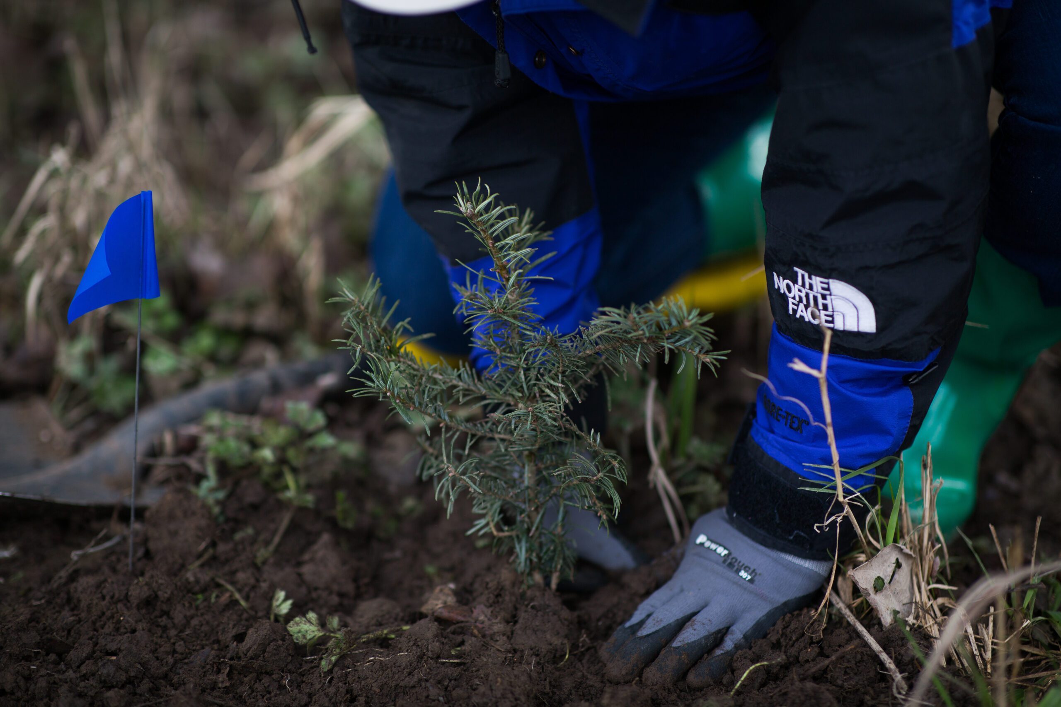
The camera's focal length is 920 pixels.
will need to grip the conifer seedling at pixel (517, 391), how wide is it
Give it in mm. The conifer seedling at pixel (517, 391): about 265mm.
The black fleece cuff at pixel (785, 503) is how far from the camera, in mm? Approximately 629mm.
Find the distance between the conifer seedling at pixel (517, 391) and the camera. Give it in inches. Maybe 23.6in.
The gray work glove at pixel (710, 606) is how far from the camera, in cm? Approximately 63.7cm.
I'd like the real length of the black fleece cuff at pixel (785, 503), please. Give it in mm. 101mm.
